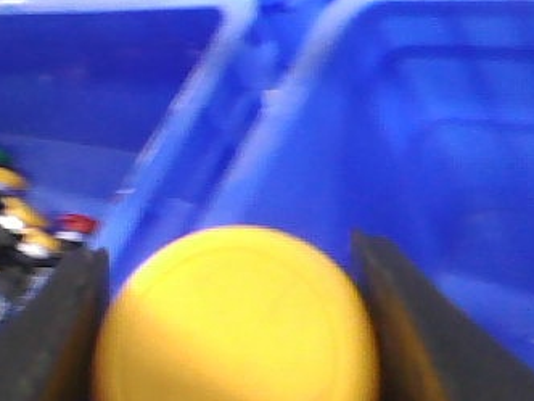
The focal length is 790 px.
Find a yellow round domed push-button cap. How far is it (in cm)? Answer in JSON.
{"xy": [237, 355], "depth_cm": 9.2}
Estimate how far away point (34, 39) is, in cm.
50.5
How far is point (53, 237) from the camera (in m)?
0.541
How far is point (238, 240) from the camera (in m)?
0.101
